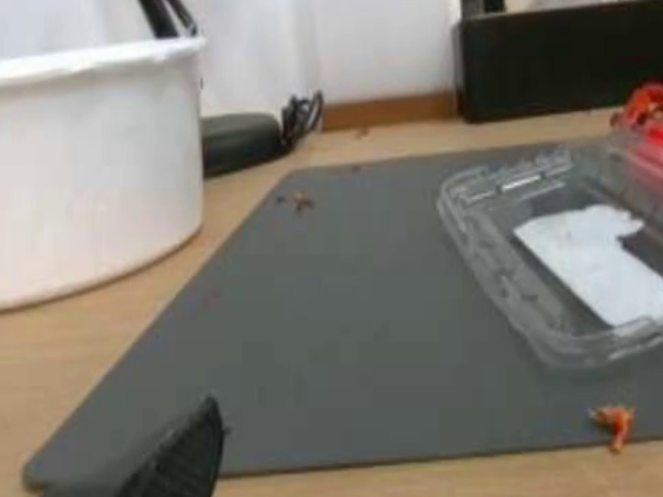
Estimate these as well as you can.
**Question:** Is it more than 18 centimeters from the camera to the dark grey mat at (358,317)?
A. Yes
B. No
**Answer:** A. Yes

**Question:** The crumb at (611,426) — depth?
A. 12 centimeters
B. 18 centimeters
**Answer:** B. 18 centimeters

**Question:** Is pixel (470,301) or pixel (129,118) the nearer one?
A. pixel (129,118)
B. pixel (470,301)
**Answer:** B. pixel (470,301)

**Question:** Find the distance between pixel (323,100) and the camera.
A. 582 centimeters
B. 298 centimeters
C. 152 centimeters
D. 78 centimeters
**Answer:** D. 78 centimeters

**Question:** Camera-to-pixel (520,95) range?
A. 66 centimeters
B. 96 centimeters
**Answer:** A. 66 centimeters

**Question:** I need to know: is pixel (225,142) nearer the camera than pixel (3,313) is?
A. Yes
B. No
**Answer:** B. No

